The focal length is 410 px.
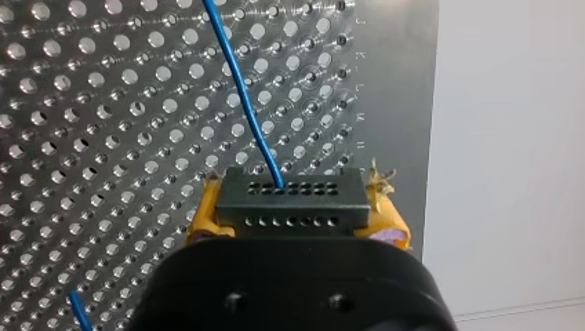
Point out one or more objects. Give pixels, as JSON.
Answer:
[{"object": "blue cable", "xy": [242, 88]}, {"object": "black multi-hole connector", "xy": [290, 191]}]

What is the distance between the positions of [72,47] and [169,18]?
0.214 feet

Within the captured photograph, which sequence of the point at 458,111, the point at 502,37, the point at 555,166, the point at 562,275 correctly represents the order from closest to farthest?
the point at 502,37 → the point at 458,111 → the point at 555,166 → the point at 562,275

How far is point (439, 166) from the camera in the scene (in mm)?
1088

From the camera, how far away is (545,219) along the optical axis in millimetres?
1193

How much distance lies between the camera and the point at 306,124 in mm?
306

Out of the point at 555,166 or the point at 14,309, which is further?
the point at 555,166

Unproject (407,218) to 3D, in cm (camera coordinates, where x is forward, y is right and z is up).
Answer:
(34.8, 9.5, -3.5)

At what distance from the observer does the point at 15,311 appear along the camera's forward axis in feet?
1.135

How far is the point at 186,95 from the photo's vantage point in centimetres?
28.9

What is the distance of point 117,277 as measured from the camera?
343 mm

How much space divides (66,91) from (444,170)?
0.983 metres

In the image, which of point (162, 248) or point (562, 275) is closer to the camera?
point (162, 248)

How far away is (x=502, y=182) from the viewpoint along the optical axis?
1.128m

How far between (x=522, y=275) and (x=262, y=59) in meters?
1.271

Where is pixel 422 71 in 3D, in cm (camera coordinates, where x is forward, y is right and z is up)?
(29.9, 9.2, 7.6)

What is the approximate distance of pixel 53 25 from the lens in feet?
0.864

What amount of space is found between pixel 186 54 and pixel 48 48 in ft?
0.284
